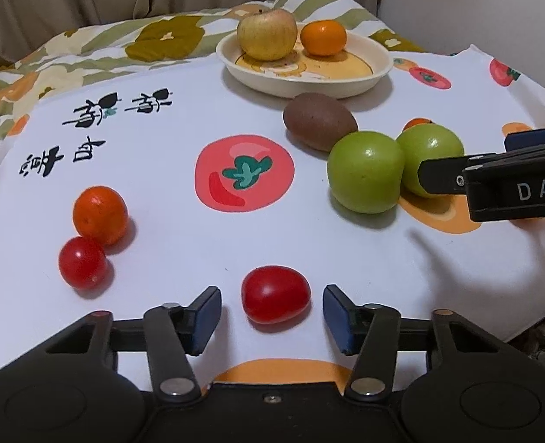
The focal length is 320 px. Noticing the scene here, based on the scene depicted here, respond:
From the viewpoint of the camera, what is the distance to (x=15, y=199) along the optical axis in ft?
0.729

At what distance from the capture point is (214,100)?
0.308 meters

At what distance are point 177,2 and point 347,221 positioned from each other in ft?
4.446

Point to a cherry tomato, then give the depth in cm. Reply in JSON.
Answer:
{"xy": [83, 263], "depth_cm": 16.2}

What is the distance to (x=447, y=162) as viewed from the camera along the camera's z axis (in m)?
0.139

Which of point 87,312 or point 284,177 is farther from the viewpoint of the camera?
point 284,177

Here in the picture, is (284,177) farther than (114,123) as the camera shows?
No

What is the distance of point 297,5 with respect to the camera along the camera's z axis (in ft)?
3.303

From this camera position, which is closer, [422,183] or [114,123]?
[422,183]

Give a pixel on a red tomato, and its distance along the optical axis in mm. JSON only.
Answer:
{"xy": [276, 294], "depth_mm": 150}

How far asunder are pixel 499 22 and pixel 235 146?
100.4cm

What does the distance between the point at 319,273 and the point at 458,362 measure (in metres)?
0.124

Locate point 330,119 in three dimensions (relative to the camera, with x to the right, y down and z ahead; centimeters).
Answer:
(4.4, -7.8, 23.6)

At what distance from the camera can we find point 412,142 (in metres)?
0.203

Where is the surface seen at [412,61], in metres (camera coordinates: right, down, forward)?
(0.205, -0.232, 0.398)

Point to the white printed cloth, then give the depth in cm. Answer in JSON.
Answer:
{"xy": [190, 249], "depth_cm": 19.7}

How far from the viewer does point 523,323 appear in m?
0.157

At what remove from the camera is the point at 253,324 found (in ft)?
0.542

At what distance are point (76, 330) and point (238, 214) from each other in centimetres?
14.4

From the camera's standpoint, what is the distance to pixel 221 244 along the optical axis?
199 mm

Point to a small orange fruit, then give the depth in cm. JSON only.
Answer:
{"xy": [100, 215], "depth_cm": 17.7}
